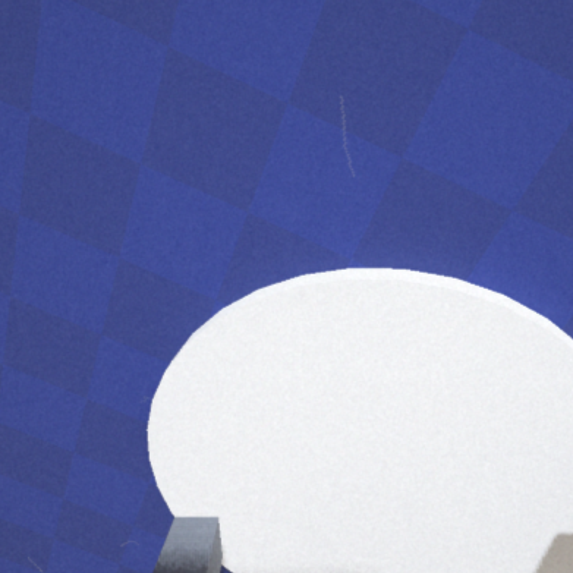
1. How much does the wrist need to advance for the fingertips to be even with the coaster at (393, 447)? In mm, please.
Approx. 16 mm
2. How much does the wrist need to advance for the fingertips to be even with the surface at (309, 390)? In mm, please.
Approx. 17 mm
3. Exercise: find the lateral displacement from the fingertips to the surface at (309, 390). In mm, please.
Left 19 mm
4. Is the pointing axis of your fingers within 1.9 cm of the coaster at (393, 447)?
Yes
